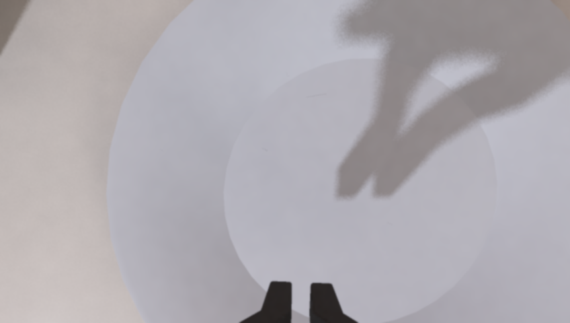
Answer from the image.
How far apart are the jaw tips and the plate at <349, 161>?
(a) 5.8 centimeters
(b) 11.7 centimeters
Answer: a
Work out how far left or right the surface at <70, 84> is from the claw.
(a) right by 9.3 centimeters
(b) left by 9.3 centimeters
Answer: b
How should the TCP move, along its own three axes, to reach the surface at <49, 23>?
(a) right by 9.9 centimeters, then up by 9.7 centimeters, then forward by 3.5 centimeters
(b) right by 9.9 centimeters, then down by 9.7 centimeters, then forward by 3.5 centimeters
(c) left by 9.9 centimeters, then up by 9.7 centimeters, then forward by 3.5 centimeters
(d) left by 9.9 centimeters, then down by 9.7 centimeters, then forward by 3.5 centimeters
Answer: c
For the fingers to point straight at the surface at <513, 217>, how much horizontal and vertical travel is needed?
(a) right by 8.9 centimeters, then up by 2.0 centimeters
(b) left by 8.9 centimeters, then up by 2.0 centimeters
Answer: a
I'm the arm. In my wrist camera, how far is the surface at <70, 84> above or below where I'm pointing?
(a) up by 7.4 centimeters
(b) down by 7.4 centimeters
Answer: a
